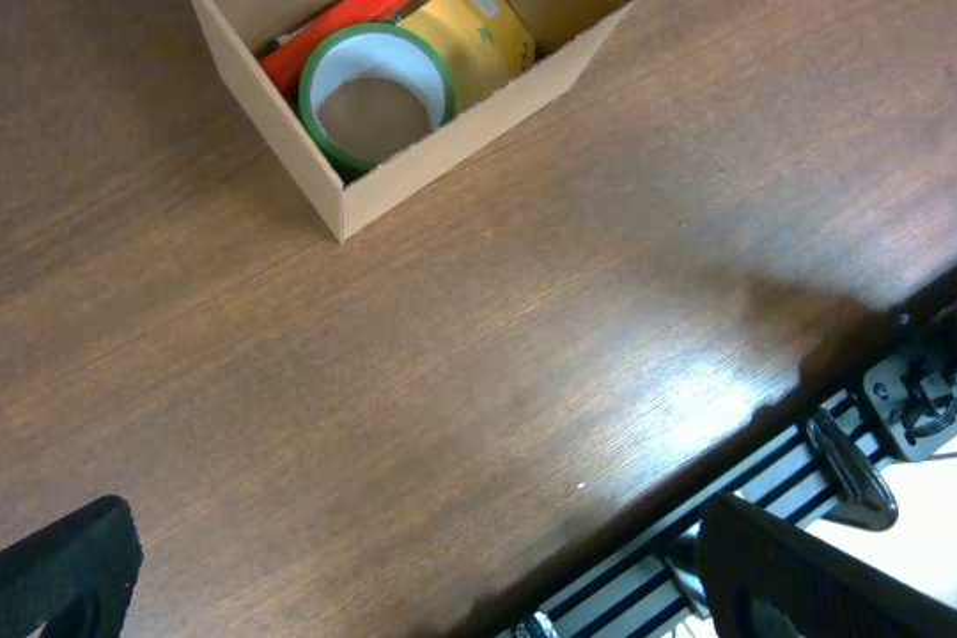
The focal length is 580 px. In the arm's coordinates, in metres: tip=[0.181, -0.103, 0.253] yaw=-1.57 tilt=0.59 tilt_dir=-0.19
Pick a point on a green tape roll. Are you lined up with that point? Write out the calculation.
Green tape roll: at (381, 52)
Where the gripper would land: (368, 425)
Offset right in the image ≈ 0.003 m
Offset up in the image ≈ 0.226 m
Image right, in the arm's axes = (cos(yaw), sin(yaw)) = (cos(-1.57), sin(-1.57)) = (0.001, -1.000)
Image up, in the arm's axes = (-sin(yaw), cos(yaw)) = (1.000, 0.001)
Move = offset right × image right + offset up × image up = 0.003 × (0.001, -1.000) + 0.226 × (1.000, 0.001) = (0.226, -0.003) m
New position = tip + move = (0.181, -0.103) + (0.226, -0.003) = (0.407, -0.106) m
Length of the move = √(0.226² + (-0.003)²) = 0.226 m
Lined up (within 0.02 m)? 0.226 ≥ 0.02, so no
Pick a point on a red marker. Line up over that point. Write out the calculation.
Red marker: at (284, 62)
Where the gripper would land: (368, 425)
Offset right in the image ≈ -0.055 m
Offset up in the image ≈ 0.215 m
Image right, in the arm's axes = (cos(yaw), sin(yaw)) = (cos(-1.57), sin(-1.57)) = (0.001, -1.000)
Image up, in the arm's axes = (-sin(yaw), cos(yaw)) = (1.000, 0.001)
Move = offset right × image right + offset up × image up = -0.055 × (0.001, -1.000) + 0.215 × (1.000, 0.001) = (0.215, 0.055) m
New position = tip + move = (0.181, -0.103) + (0.215, 0.055) = (0.396, -0.048) m
Length of the move = √(0.215² + 0.055²) = 0.222 m
Lined up before moving (within 0.02 m)? 0.222 ≥ 0.02, so no
